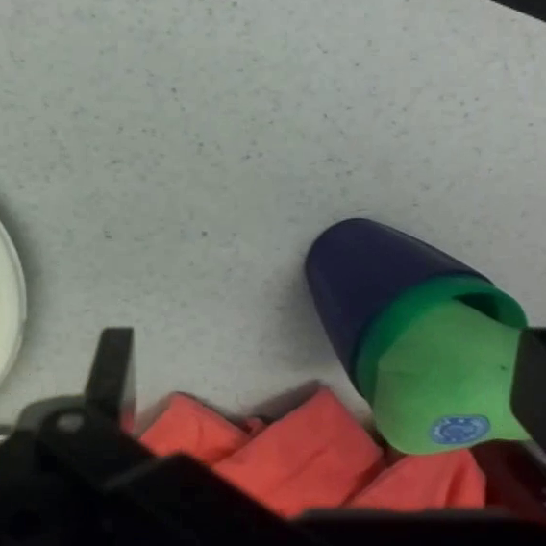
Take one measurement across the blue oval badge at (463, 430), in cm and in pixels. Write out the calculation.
True size ≈ 2.3 cm
Edge pixels: (431, 430), (489, 430)
Apparent size = 489 - 431 = 58 px
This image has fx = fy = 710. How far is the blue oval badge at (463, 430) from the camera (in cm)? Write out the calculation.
Distance = focal length * true size / apparent size = 710 * 2.3 / 58 = 28.2 cm
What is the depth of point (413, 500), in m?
0.40
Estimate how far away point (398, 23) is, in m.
0.33
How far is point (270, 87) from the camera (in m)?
0.33
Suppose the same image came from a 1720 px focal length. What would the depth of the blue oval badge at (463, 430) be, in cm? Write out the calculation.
Distance = focal length * true size / apparent size = 1720 * 2.3 / 58 = 68.2 cm
